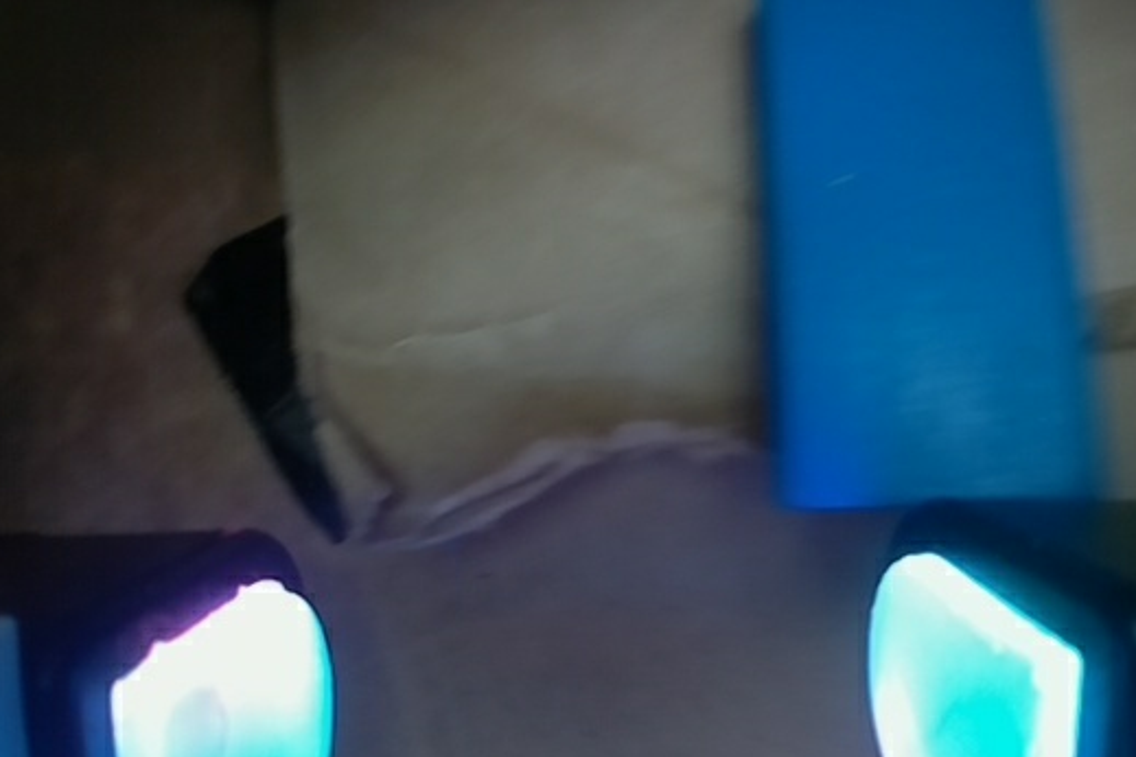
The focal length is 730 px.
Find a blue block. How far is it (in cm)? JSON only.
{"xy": [929, 346], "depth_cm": 7.4}
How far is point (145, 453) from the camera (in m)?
0.098
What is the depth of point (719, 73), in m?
0.099
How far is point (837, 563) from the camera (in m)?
0.095
